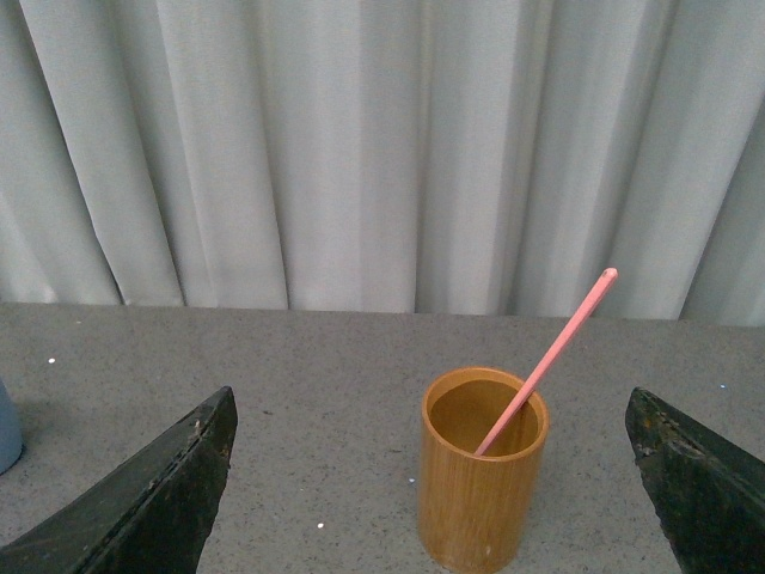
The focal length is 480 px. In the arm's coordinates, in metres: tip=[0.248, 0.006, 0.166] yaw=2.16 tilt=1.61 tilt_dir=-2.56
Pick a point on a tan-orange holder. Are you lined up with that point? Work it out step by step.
Tan-orange holder: pixel (483, 468)
Spot straight below the gripper: below the picture
Offset right in the picture ≈ 0.047 m
Offset up in the picture ≈ 0.121 m
Picture right, in the arm's axes = (cos(yaw), sin(yaw)) = (cos(2.16), sin(2.16)) = (-0.556, 0.831)
Picture up, in the arm's axes = (-sin(yaw), cos(yaw)) = (-0.831, -0.556)
Move = offset right × picture right + offset up × picture up = 0.047 × (-0.556, 0.831) + 0.121 × (-0.831, -0.556) = (-0.127, -0.028) m
New position = tip + move = (0.248, 0.006) + (-0.127, -0.028) = (0.121, -0.022) m
Distance to move = √((-0.127)² + (-0.028)²) = 0.130 m
Lined up (within 0.02 m)? 0.130 ≥ 0.02, so no
